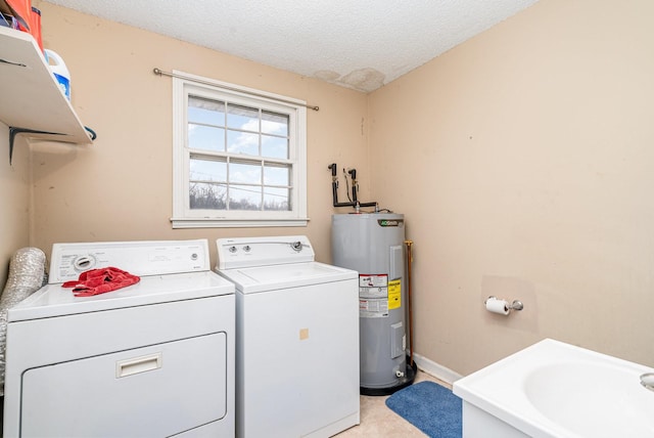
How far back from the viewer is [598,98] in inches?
59.2

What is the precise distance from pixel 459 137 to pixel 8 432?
2713 mm

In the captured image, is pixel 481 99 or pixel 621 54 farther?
pixel 481 99

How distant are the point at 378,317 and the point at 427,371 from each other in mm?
700

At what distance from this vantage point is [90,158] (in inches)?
72.4

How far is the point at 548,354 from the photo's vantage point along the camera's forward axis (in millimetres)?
981

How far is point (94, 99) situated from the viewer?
185 centimetres

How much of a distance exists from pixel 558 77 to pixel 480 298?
1.41 metres

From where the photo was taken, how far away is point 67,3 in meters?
1.75

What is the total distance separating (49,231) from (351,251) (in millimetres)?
1889

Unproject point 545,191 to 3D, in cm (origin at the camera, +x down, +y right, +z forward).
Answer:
(-16, 126, 171)

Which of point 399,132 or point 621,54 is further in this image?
point 399,132

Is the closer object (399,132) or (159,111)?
(159,111)

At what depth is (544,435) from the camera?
60 cm

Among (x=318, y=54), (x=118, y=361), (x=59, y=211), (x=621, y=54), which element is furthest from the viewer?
(x=318, y=54)

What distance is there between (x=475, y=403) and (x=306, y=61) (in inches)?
96.6

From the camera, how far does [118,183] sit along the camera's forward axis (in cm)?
191

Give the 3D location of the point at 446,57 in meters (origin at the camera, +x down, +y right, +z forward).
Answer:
(-1.23, 0.91, 2.26)

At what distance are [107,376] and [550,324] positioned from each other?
7.20 feet

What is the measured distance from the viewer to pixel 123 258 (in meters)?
1.66

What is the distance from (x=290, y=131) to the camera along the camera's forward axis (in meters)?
2.62

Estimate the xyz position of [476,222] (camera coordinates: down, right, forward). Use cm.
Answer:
(2, 104, 206)

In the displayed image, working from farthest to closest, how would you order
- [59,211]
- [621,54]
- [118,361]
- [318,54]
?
[318,54] > [59,211] > [621,54] > [118,361]
